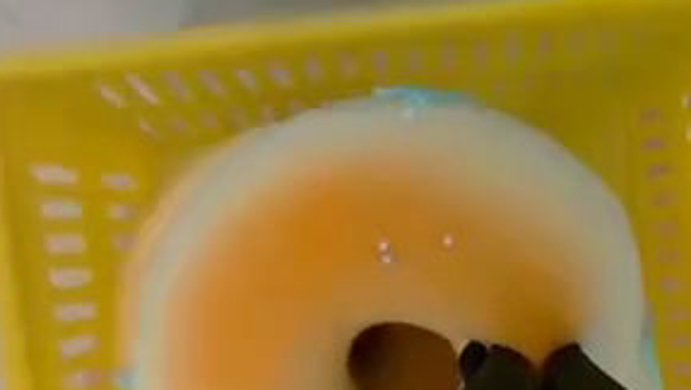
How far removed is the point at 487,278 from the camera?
10.9 centimetres

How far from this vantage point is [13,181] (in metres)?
0.16

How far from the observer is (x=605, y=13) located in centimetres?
14.8

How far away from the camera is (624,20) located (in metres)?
0.15

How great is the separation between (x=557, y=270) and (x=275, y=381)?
0.142 ft

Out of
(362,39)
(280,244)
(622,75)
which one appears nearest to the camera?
(280,244)

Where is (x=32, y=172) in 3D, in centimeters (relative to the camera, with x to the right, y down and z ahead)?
(-6.0, -0.4, 16.2)

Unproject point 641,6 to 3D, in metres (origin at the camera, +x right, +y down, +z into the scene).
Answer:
(0.057, -0.037, 0.147)

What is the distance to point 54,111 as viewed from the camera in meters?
0.17

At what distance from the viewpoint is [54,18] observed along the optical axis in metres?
0.21

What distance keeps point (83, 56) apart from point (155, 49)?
0.043ft

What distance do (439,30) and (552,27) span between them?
23 mm

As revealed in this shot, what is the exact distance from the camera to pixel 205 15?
8.35 inches

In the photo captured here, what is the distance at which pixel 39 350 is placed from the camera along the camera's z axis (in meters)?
0.16

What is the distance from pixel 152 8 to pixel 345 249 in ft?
0.41

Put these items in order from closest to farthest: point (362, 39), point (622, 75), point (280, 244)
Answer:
point (280, 244), point (362, 39), point (622, 75)

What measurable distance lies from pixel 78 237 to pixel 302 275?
7.8 centimetres

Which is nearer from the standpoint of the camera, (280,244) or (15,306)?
(280,244)

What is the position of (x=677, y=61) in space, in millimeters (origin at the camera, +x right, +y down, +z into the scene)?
(73, -30, 166)

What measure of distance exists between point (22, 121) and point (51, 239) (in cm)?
2.5

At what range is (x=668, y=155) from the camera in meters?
0.17
